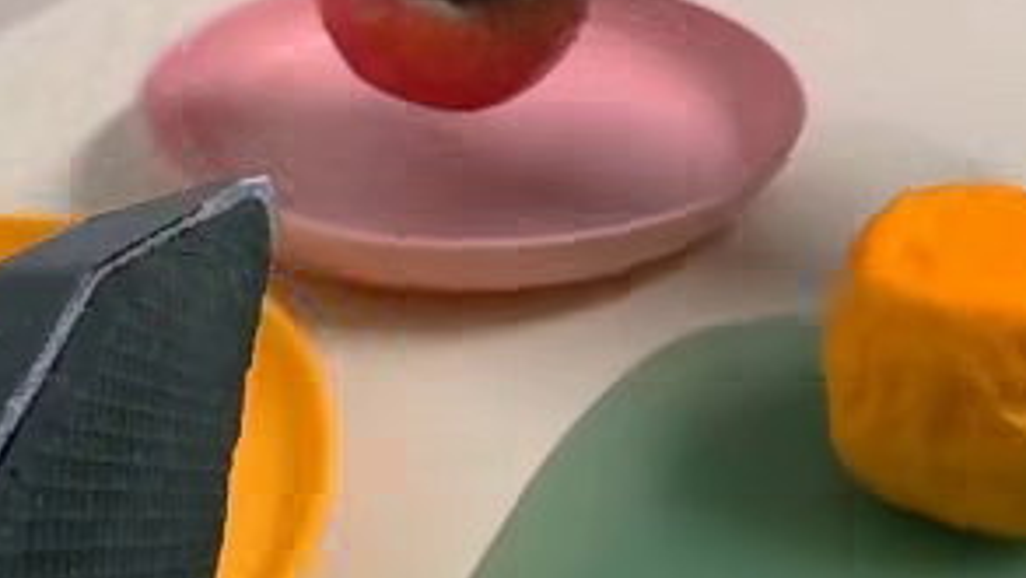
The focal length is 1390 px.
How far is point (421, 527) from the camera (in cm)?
27.3
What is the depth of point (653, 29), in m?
0.47
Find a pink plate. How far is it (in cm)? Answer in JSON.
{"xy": [667, 120], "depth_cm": 42.4}
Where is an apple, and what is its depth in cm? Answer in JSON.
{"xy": [463, 57], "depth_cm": 34.9}
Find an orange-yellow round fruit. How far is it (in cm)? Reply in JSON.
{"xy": [992, 320], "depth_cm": 25.1}
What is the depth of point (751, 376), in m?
0.32
